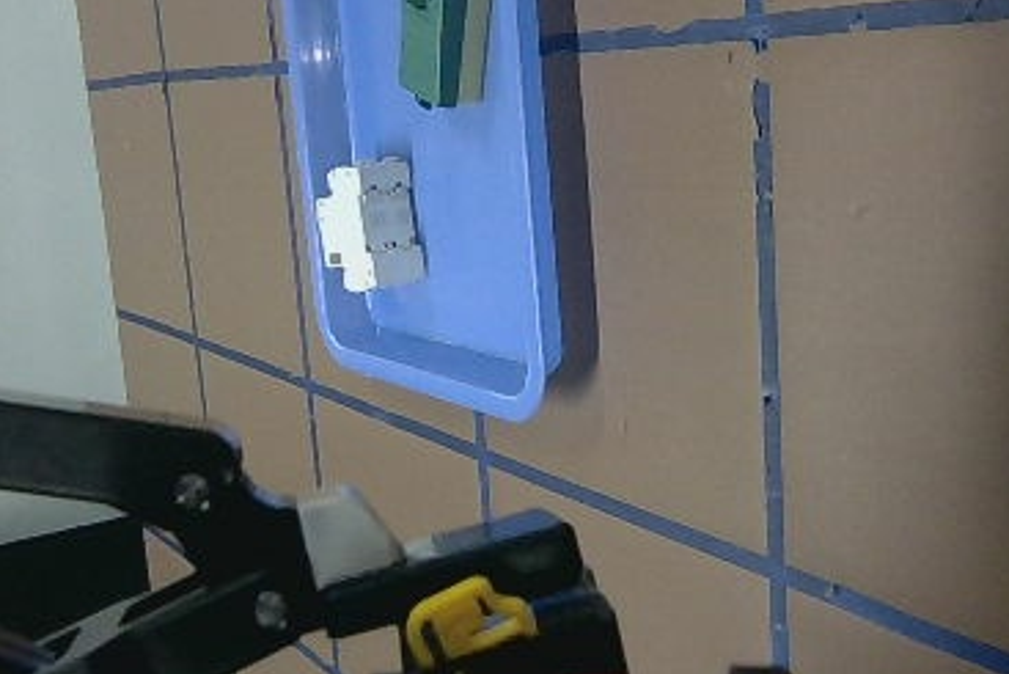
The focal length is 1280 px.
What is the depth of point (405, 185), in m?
0.755
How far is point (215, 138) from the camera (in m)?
1.004
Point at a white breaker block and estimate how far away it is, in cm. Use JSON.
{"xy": [367, 221], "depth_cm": 75.2}
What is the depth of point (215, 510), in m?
0.214
